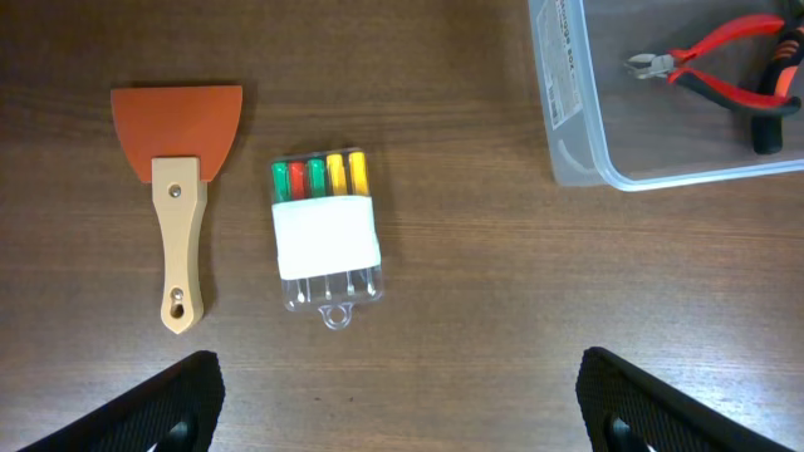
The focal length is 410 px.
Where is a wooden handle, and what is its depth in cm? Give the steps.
Location: (180, 188)
Endpoints: (179, 157), (179, 333)
Apparent span = 333 - 157 = 176 px
Real span ≈ 12.8 cm
Depth = focal length * real span / apparent span = 410 * 12.8 / 176 = 29.8 cm
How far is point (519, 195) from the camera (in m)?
0.309
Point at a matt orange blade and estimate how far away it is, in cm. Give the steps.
Location: (173, 121)
Endpoints: (118, 136), (235, 133)
Apparent span = sqrt((235 - 118)^2 + (136 - 133)^2) = 117 px
Real span ≈ 8.7 cm
Depth = focal length * real span / apparent span = 410 * 8.7 / 117 = 30.5 cm
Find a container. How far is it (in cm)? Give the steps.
Location: (328, 245)
Endpoints: (315, 153), (338, 330)
Apparent span = sqrt((338 - 315)^2 + (330 - 153)^2) = 178 px
Real span ≈ 13.3 cm
Depth = focal length * real span / apparent span = 410 * 13.3 / 178 = 30.6 cm
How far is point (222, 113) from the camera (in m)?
0.299
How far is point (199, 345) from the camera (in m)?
0.312
